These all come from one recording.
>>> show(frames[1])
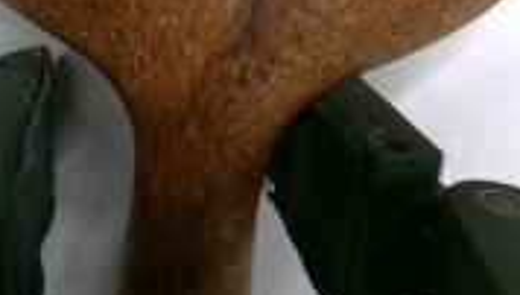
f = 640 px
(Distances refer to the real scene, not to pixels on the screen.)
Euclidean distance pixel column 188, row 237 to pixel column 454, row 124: 6.4 cm
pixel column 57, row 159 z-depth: 10.3 cm
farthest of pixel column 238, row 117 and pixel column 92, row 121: pixel column 92, row 121
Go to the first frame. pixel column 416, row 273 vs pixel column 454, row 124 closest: pixel column 416, row 273
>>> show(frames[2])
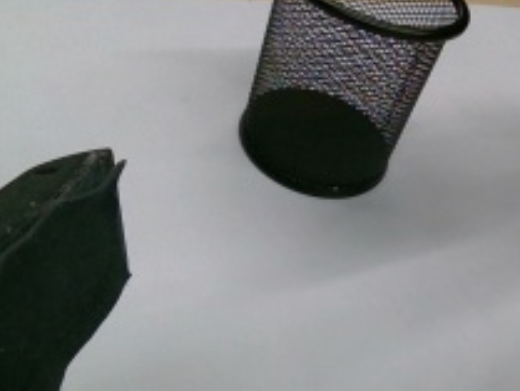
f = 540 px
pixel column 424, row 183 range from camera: 29.1 cm
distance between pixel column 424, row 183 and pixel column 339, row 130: 7.7 cm
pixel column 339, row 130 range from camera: 24.2 cm
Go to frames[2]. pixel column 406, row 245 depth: 25.6 cm
